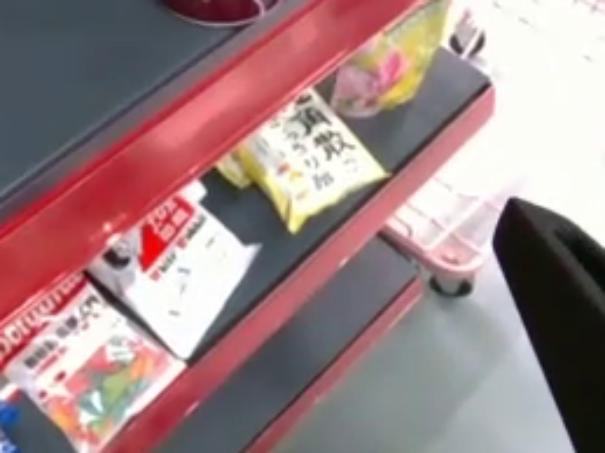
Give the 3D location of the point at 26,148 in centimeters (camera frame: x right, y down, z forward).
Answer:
(-10.9, -3.1, 29.0)

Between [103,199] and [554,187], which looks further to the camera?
[554,187]

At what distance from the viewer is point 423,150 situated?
0.87 metres

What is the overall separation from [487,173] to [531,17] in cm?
55.3

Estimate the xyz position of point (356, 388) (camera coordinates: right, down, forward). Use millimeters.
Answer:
(79, 257, 1232)

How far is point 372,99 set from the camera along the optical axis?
33.45 inches

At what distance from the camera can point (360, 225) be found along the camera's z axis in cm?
82.2

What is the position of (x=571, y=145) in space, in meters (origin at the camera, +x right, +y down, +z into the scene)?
(0.485, -0.147, 1.553)

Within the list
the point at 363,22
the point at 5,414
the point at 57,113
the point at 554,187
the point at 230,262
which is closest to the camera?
the point at 57,113

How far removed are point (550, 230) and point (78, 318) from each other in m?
0.57

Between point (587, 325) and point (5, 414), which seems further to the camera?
point (5, 414)

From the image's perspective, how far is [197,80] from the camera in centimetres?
32.6

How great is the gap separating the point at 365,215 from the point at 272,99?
46.8 centimetres

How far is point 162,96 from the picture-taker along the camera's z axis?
1.039 feet

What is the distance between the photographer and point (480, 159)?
1.45m

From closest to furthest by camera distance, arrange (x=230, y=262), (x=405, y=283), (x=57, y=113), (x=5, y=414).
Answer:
(x=57, y=113) → (x=5, y=414) → (x=230, y=262) → (x=405, y=283)

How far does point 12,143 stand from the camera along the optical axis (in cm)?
29.0

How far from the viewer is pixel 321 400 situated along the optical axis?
120.0 centimetres

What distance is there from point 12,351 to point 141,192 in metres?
0.36

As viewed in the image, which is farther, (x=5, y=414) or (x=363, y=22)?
(x=5, y=414)

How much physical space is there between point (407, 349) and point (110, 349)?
728 mm

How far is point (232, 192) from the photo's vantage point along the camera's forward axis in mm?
778

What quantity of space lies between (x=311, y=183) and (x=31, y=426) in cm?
35.9
